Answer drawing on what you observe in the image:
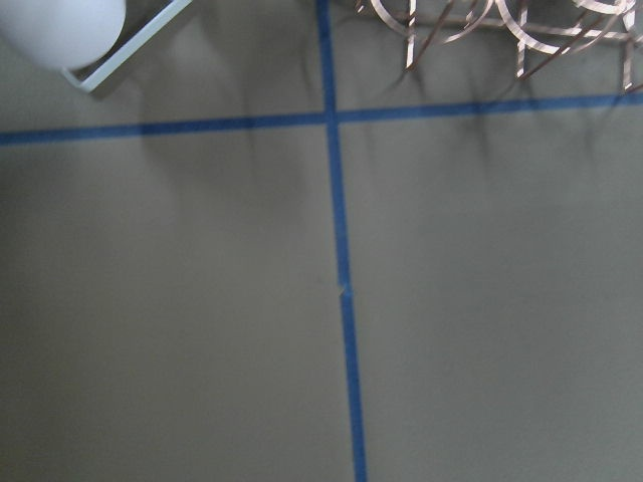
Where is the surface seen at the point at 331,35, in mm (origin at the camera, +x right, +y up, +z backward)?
(7, 162, -363)

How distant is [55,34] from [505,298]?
35.1cm

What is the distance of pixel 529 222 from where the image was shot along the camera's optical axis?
371 millimetres

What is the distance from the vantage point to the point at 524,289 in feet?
1.220

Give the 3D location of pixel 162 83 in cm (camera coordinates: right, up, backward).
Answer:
(-12.2, 12.3, -35.8)

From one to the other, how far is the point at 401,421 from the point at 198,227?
220 mm

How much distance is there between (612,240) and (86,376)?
1.399 ft

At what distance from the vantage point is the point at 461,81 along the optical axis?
0.368 m

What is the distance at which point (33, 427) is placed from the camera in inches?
14.02

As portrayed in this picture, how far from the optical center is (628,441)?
0.376 m

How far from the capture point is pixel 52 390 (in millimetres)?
356

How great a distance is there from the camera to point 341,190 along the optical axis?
0.365 metres

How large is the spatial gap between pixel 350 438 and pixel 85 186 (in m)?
0.282

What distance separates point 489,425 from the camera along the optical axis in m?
0.371

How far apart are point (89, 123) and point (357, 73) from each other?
8.21 inches

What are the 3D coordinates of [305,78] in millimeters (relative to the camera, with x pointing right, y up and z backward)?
(-12, 128, -363)

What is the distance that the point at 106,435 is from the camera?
14.12 inches

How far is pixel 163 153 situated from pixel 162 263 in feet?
0.278
